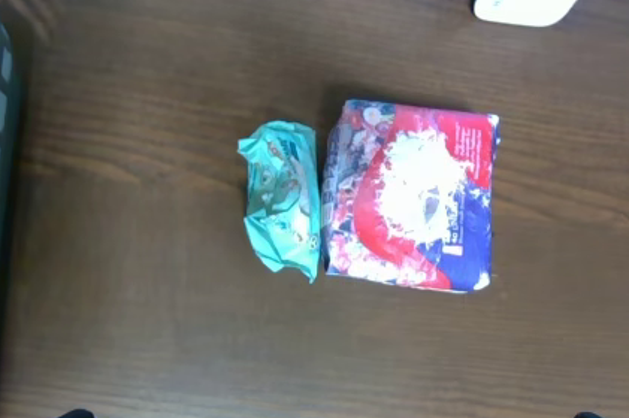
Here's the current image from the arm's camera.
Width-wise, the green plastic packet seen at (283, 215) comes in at 5.2 centimeters.
